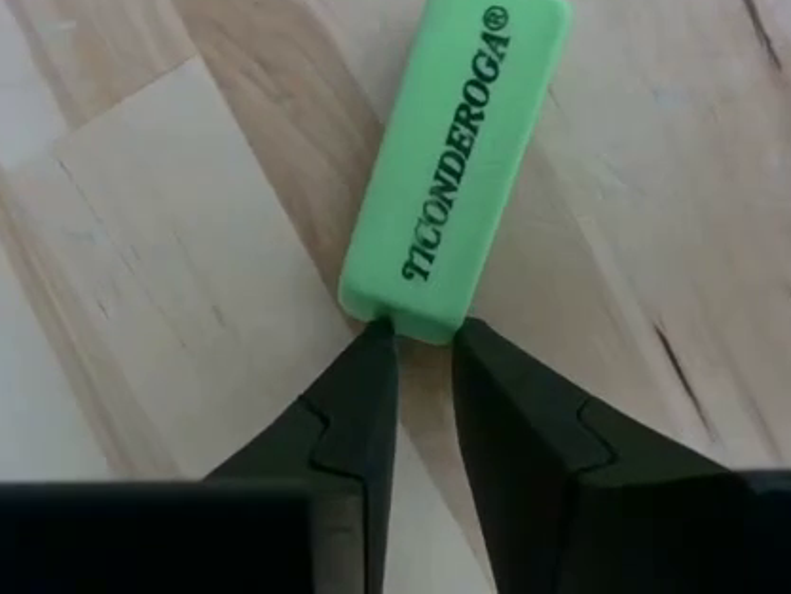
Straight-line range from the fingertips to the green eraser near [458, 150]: 4 cm.
